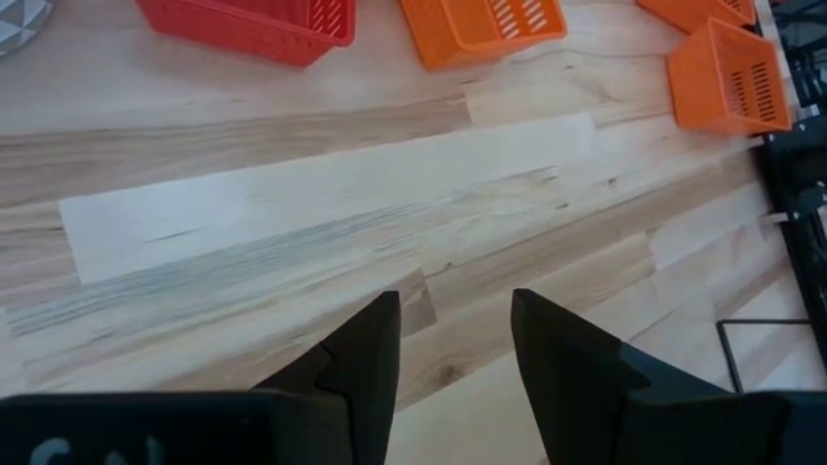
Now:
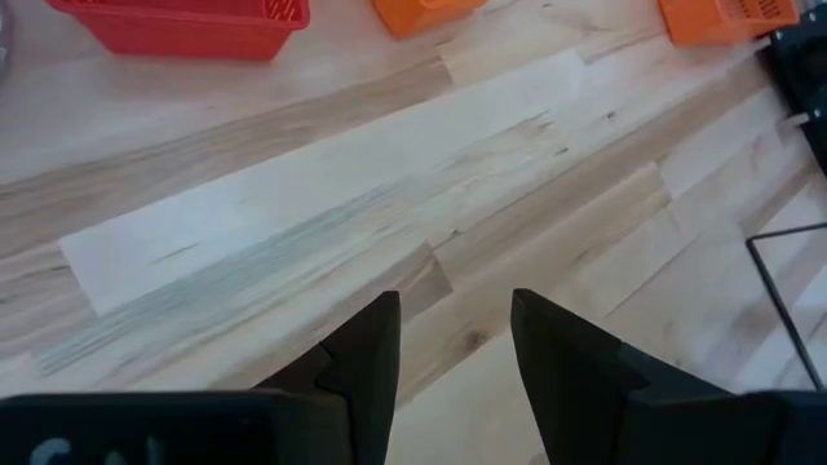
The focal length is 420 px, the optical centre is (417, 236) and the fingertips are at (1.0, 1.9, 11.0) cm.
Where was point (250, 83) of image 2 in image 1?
[281, 86]
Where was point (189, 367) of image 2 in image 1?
[165, 352]
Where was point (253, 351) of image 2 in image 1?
[233, 348]
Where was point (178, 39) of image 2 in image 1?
[222, 30]
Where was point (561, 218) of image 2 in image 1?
[551, 270]
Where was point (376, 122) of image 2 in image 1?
[394, 145]
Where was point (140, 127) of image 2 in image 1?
[163, 105]
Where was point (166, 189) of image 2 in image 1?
[177, 171]
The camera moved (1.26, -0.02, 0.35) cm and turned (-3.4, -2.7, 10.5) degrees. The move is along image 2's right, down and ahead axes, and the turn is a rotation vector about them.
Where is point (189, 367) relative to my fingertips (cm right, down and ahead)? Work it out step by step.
In image 1: (165, 352)
Lens distortion: small
With the camera's turn undone = (165, 352) rotated by (3.4, 2.7, -10.5) degrees = (217, 363)
Disparity in x = 217 - 189 = 28 px
Pixels from centre = 217 - 417 = -200 px
Depth = (focal length · move right - pixels from centre · move ahead) / disparity = (420 · 1.26 - (-200) · 0.35) / 28 = (529.2 - (-70)) / 28 = 599.2 / 28 = 21.4 cm
Right of the camera ≈ -11.8 cm
Down from the camera ≈ 6.7 cm
Offset = (right, down, depth) - fingertips = (-11.8, 6.7, 21.4) - (1.0, 1.9, 11.0) = (-12.8, 4.8, 10.4) cm
Is that point where the fingertips would close? no
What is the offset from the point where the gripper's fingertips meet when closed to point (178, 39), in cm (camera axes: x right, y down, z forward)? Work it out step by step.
In image 1: (222, 30)
Lens distortion: small
With the camera's turn undone = (222, 30) rotated by (3.4, 2.7, -10.5) degrees = (204, 41)
Disparity in x = 204 - 178 = 26 px
Pixels from centre = 204 - 417 = -213 px
Depth = (focal length · move right - pixels from centre · move ahead) / disparity = (420 · 1.26 - (-213) · 0.35) / 26 = (529.2 - (-74.55)) / 26 = 603.75 / 26 = 23.2 cm
Right of the camera ≈ -13.4 cm
Down from the camera ≈ -11.1 cm
Offset = (right, down, depth) - fingertips = (-13.4, -11.1, 23.2) - (1.0, 1.9, 11.0) = (-14.4, -13.0, 12.2) cm
Is that point where the fingertips would close? no
